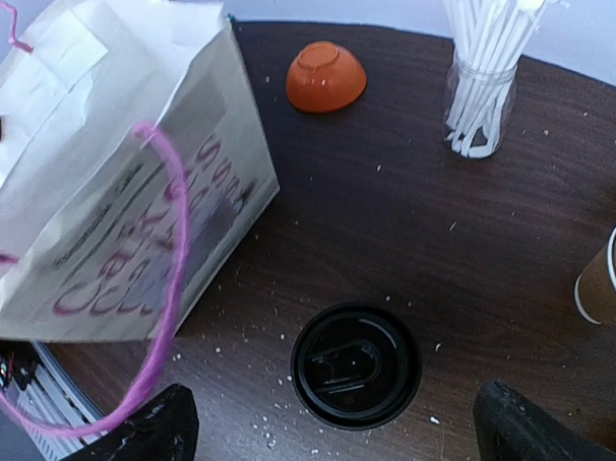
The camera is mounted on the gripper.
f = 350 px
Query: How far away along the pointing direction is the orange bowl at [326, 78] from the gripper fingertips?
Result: 0.398 m.
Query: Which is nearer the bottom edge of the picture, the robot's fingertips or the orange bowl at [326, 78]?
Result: The robot's fingertips.
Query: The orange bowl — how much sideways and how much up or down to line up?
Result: Left 0.006 m; up 0.092 m.
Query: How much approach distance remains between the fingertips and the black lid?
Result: 0.093 m.
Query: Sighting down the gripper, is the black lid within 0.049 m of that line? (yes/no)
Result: No.
